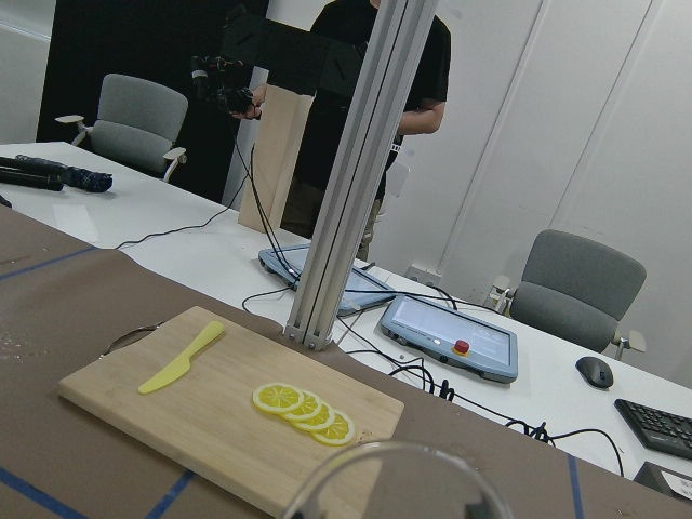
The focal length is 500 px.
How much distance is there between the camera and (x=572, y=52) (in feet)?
7.265

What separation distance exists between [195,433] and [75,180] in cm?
105.0

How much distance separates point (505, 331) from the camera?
118.3cm

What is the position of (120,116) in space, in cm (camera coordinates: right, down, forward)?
(-118.8, -74.2, 261.8)

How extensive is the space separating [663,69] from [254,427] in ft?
7.808

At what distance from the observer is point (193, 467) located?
1.568 ft

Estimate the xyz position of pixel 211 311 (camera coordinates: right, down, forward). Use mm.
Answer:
(-204, 81, 751)

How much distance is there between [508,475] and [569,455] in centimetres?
12.9

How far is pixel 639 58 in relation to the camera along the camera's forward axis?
84.63 inches

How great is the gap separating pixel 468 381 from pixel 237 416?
0.577 meters

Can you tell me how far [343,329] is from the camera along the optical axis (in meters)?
1.042

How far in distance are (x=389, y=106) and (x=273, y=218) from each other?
87.6cm

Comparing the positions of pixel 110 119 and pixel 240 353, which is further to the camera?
pixel 110 119

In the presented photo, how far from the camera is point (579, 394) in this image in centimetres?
107.8

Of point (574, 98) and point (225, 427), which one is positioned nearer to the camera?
point (225, 427)

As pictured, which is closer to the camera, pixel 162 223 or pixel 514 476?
pixel 514 476

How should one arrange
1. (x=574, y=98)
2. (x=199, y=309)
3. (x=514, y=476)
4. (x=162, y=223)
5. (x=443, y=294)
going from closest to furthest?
(x=514, y=476), (x=199, y=309), (x=162, y=223), (x=443, y=294), (x=574, y=98)

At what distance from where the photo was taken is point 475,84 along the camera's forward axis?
2.368m

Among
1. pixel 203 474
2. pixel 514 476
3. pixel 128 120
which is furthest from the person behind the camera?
pixel 128 120

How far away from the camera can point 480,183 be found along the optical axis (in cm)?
248.2

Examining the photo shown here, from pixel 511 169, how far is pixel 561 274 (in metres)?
0.605

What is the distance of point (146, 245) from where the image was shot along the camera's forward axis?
1.135m

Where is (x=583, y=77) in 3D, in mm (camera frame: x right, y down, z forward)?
(1053, -806, 2228)
